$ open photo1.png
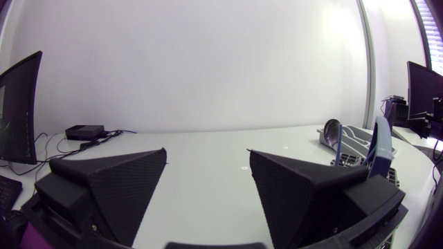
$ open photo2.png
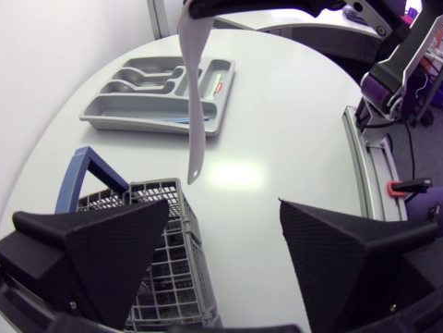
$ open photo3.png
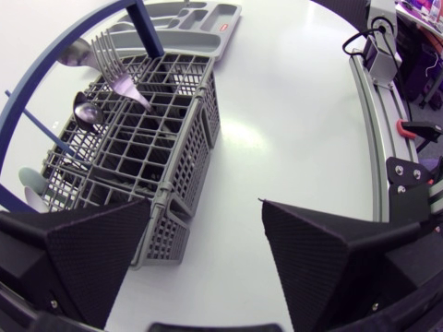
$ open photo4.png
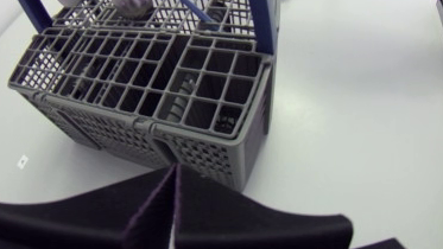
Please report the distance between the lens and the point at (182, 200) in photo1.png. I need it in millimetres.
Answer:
about 311 mm
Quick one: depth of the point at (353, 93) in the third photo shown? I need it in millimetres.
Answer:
about 325 mm
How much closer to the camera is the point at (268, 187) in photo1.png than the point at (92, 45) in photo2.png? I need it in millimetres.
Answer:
573 mm
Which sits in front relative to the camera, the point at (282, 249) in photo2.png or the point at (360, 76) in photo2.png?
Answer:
the point at (282, 249) in photo2.png
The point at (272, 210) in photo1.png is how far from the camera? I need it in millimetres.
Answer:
about 65 mm
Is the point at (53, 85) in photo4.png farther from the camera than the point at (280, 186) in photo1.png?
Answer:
yes
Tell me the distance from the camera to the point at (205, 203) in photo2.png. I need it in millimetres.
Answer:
about 346 mm
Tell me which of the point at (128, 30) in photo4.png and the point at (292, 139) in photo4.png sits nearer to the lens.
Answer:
the point at (128, 30) in photo4.png
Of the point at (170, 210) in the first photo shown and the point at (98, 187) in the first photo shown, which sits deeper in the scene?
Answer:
the point at (170, 210) in the first photo shown
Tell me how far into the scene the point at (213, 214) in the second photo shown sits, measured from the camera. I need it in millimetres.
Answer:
about 334 mm
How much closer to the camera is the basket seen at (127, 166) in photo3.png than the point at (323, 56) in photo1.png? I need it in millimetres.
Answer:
646 mm
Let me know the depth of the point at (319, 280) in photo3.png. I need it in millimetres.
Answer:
about 50 mm
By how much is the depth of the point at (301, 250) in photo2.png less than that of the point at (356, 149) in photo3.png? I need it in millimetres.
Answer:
200 mm
